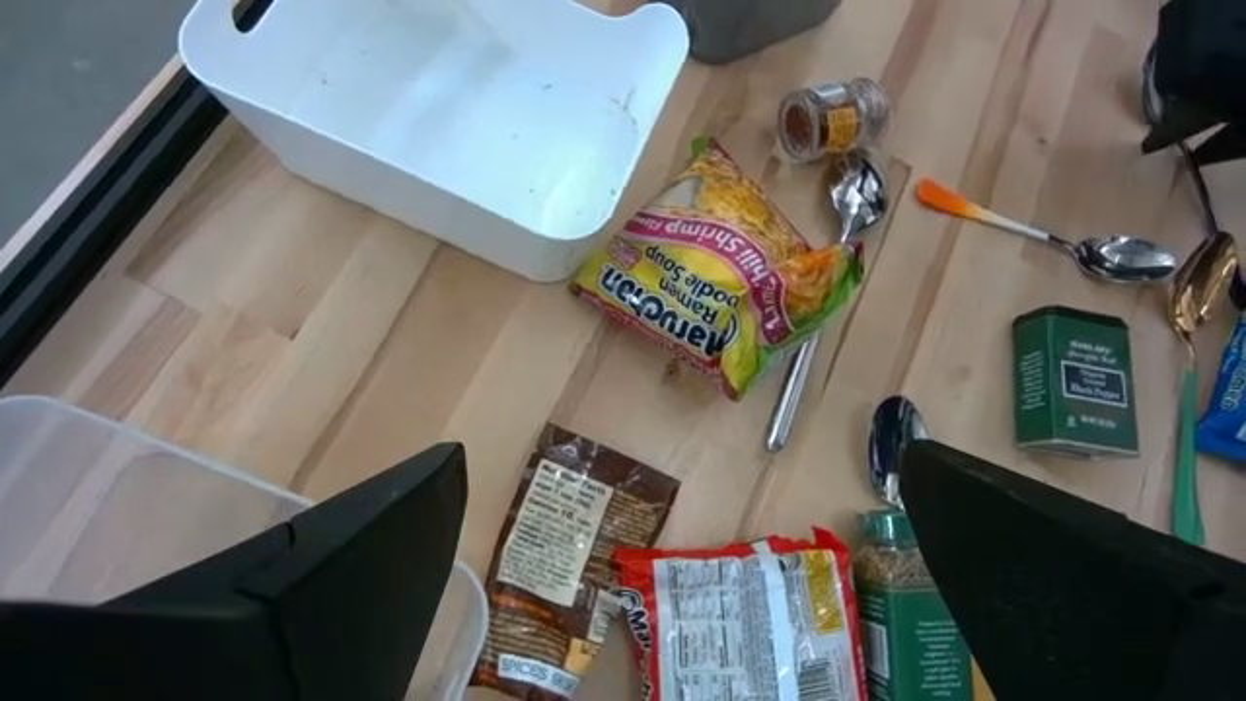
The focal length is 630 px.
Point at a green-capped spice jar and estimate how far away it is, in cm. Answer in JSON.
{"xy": [919, 668], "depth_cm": 29.2}
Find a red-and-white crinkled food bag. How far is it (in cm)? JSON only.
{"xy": [736, 610], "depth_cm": 29.4}
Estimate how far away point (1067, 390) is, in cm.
35.4
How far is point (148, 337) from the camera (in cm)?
30.4
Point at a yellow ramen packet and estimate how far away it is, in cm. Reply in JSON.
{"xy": [707, 275], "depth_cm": 29.9}
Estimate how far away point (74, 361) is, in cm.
29.6
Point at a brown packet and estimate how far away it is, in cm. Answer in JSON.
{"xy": [590, 507], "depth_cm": 31.5}
